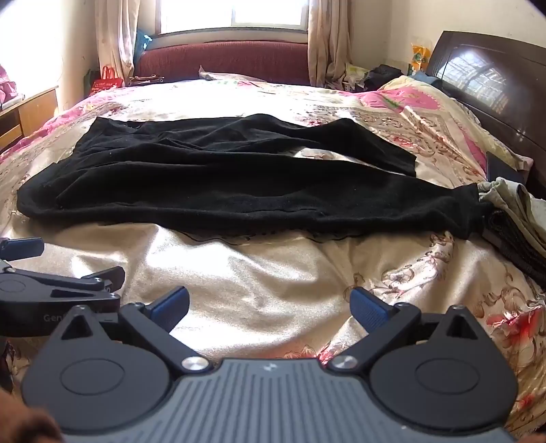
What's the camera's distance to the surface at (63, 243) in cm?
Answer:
around 23.9cm
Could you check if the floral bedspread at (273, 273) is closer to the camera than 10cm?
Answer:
no
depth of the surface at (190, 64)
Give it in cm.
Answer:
around 178.5cm
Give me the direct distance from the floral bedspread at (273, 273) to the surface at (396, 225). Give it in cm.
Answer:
around 17.6cm
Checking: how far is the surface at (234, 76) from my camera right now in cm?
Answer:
around 174.2cm
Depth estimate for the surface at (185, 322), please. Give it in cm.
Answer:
around 17.6cm
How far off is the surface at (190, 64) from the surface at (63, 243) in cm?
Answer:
around 216.0cm
